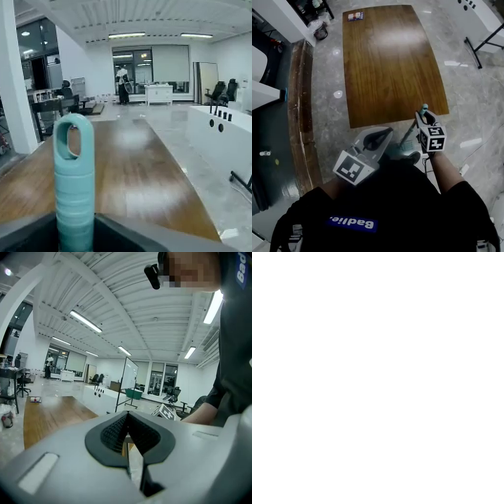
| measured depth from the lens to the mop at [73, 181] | 0.08 metres |
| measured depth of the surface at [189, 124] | 2.65 metres |
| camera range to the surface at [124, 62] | 5.45 metres |
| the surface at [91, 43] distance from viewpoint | 5.00 metres |
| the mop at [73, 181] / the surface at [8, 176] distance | 0.50 metres |
